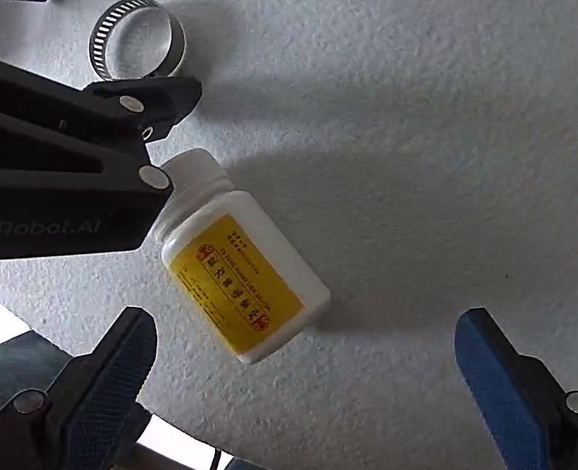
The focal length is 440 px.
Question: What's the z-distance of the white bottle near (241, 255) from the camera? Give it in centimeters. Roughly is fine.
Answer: 13 cm

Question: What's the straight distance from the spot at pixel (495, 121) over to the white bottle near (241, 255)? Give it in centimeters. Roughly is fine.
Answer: 10 cm

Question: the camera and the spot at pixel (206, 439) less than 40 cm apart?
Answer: yes

